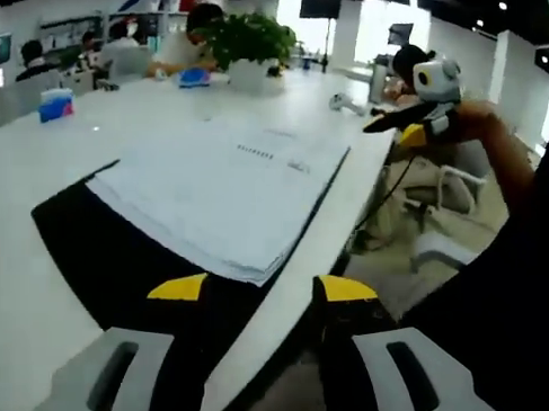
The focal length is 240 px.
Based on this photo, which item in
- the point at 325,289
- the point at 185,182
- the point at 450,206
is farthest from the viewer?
the point at 450,206

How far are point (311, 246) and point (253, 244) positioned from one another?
0.06 meters

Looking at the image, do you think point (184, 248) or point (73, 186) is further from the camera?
point (73, 186)

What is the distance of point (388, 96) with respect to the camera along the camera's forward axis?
3.463 ft

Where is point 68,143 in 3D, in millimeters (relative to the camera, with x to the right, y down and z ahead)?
(-451, -121, 364)

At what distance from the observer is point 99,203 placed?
9.78 inches

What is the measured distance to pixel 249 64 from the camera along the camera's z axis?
729 millimetres

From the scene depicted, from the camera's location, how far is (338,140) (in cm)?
49.4

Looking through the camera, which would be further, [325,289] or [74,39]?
[74,39]

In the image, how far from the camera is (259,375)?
0.14m

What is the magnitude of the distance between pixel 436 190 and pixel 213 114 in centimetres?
103.6

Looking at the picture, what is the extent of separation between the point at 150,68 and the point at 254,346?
4.468 feet

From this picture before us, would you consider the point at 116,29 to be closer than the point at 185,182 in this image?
No

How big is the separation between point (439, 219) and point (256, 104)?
1.43 m

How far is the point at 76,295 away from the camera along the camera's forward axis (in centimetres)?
15.0

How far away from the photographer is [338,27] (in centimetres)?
408.1

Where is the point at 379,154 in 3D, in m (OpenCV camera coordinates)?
(0.221, -0.101, 0.458)

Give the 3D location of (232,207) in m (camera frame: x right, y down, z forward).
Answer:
(-0.048, 0.003, 0.275)

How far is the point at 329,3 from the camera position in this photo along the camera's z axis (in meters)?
1.47

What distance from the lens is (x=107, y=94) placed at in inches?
28.99

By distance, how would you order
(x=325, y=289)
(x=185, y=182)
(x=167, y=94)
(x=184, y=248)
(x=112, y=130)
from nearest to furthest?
1. (x=325, y=289)
2. (x=184, y=248)
3. (x=185, y=182)
4. (x=112, y=130)
5. (x=167, y=94)

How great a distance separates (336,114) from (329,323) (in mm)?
696

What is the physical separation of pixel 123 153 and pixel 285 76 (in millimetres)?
1179
